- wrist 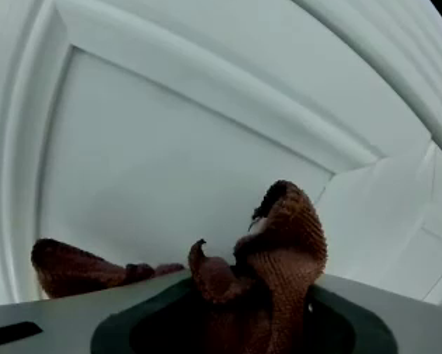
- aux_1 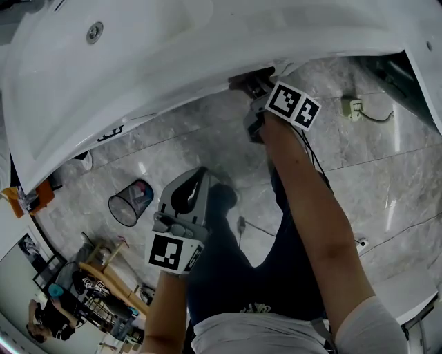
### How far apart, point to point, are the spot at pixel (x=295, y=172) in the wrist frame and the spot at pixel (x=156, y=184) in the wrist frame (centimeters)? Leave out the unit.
5.9

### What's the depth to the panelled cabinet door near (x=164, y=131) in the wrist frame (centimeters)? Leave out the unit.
7.7

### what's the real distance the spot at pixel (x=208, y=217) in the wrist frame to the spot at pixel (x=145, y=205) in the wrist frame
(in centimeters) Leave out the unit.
2.8

